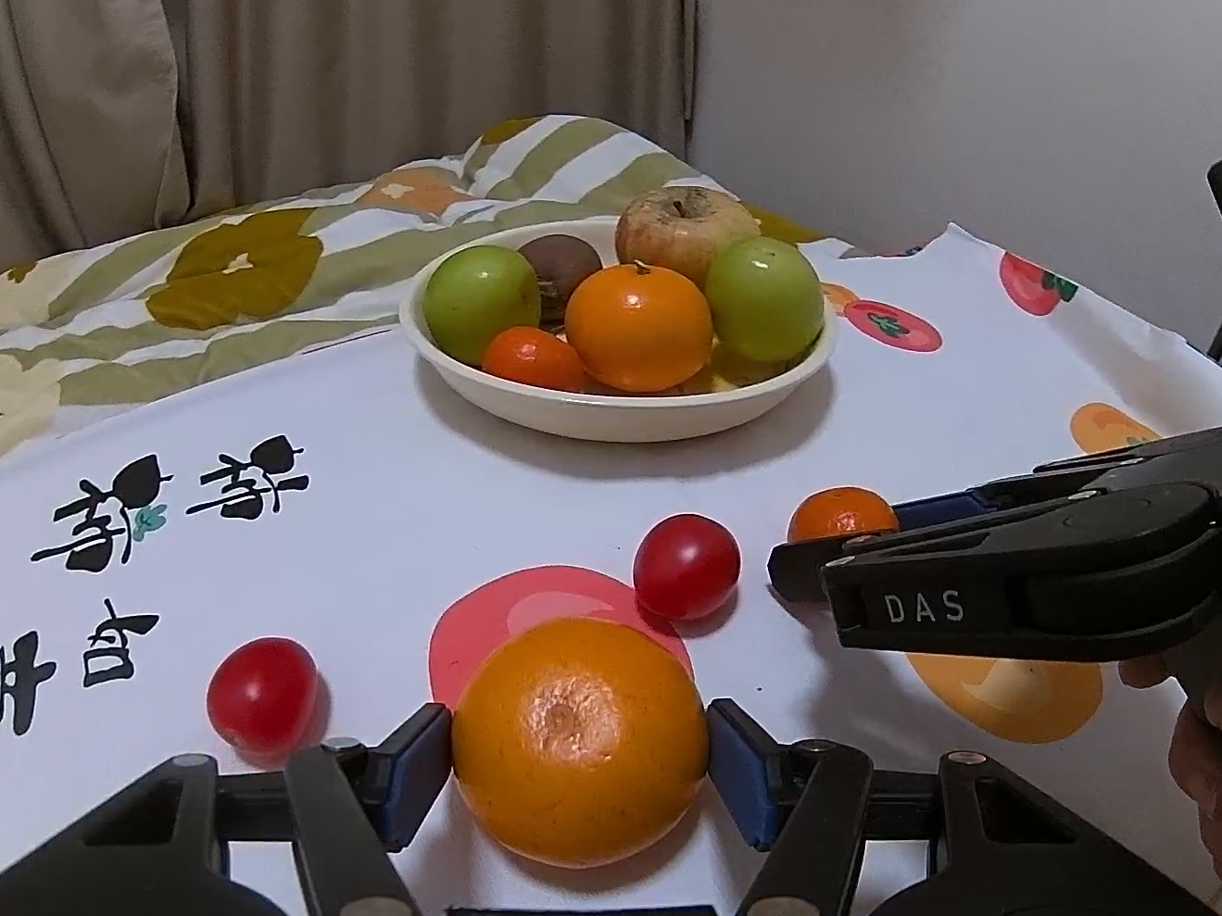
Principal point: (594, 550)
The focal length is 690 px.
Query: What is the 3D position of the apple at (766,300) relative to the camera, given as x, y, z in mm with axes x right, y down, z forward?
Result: [76, -106, 260]
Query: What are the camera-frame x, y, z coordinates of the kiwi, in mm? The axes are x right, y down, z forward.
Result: [-9, -143, 310]
